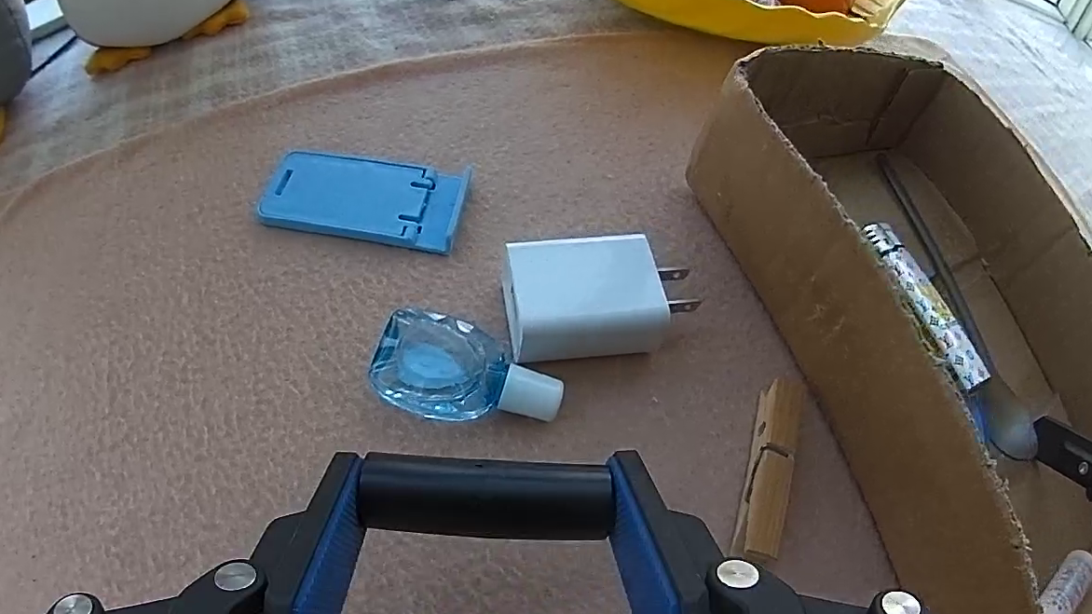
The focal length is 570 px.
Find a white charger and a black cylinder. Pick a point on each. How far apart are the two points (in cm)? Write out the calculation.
White charger: at (584, 299), depth ≈ 16.5 cm
Black cylinder: at (484, 499), depth ≈ 10.8 cm
Gap in the image plane ≈ 5.0 cm
Depth gap = 16.5 - 10.8 = 5.7 cm
Distance = √(gap in the image plane² + depth gap²) = √(5.0² + 5.7²) = 7.6 cm
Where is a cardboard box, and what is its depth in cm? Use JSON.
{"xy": [853, 313], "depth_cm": 14.0}
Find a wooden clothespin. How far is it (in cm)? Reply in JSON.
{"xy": [771, 469], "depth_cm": 15.1}
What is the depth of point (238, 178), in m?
0.211
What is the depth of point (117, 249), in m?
0.192
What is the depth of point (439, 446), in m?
0.162
